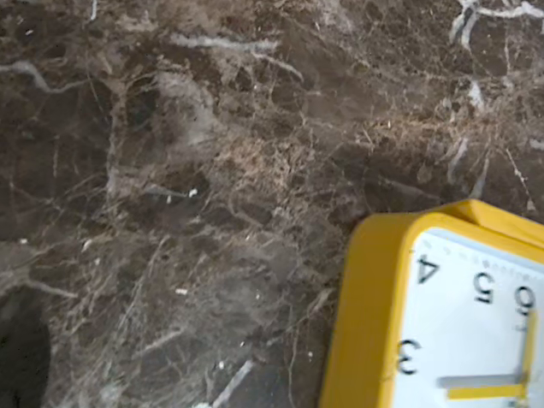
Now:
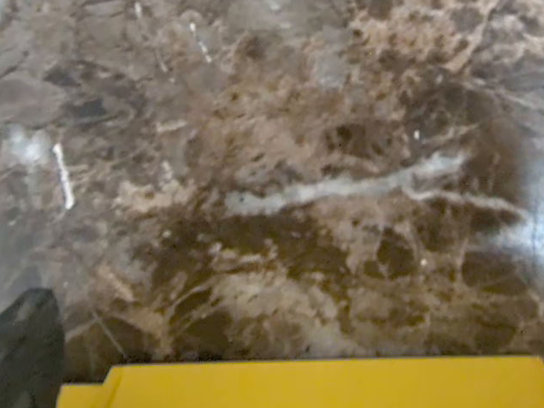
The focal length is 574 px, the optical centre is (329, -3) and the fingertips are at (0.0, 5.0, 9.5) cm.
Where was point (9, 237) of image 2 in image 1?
[55, 25]
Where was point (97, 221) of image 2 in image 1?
[104, 29]
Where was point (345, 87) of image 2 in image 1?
[232, 1]
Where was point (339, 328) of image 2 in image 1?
[212, 111]
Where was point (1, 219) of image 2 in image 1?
[54, 15]
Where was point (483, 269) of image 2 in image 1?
[281, 96]
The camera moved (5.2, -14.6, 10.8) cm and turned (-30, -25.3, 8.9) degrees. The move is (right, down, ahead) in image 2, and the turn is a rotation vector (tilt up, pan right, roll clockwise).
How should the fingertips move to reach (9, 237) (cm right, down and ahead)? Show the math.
Same point in image 1: (55, 25)
Lens distortion: small
Corrected for the turn = (55, 25) rotated by (30, 25.3, -8.9) degrees = (302, -263)
Disparity in y = -263 − 237 = -500 px
Pixels from centre = -263 − (-3) = -260 px
Depth = (focal length × move down − pixels from centre × move ahead) ÷ disparity = (574 × (-14.6) − (-260) × 10.8) ÷ (-500) = (-8380.4 − (-2808)) ÷ (-500) = -5572.4 ÷ (-500) = 11.1 cm
Right of the camera ≈ -6.2 cm
Down from the camera ≈ 4.3 cm
Offset = (right, down, depth) − fingertips = (-6.2, 4.3, 11.1) − (0.0, 5.0, 9.5) = (-6.2, -0.7, 1.6) cm
Would the fingertips close on that exact spot? no
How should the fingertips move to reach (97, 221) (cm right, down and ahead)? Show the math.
Same point in image 1: (104, 29)
Lens distortion: small
Corrected for the turn = (104, 29) rotated by (30, 25.3, -8.9) degrees = (347, -271)
Disparity in y = -271 − 221 = -492 px
Pixels from centre = -271 − (-3) = -268 px
Depth = (focal length × move down − pixels from centre × move ahead) ÷ disparity = (574 × (-14.6) − (-268) × 10.8) ÷ (-492) = (-8380.4 − (-2894.4)) ÷ (-492) = -5486 ÷ (-492) = 11.2 cm
Right of the camera ≈ -4.5 cm
Down from the camera ≈ 4.1 cm
Offset = (right, down, depth) − fingertips = (-4.5, 4.1, 11.2) − (0.0, 5.0, 9.5) = (-4.5, -0.9, 1.7) cm
Would the fingertips close on that exact spot? no
